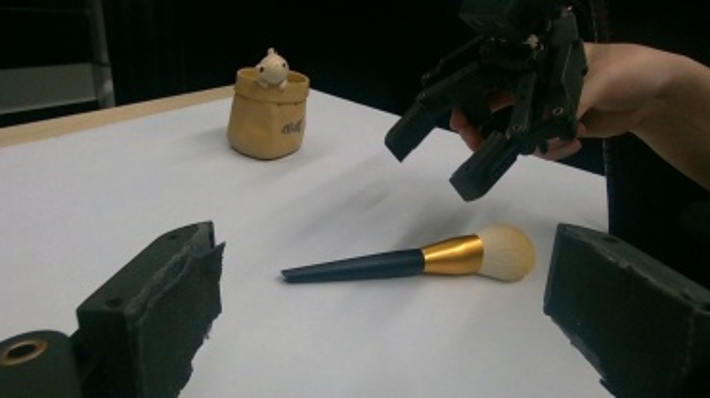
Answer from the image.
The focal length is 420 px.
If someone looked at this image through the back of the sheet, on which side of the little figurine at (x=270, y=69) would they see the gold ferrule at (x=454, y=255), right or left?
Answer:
left
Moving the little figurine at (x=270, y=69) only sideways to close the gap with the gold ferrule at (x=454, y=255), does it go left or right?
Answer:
right
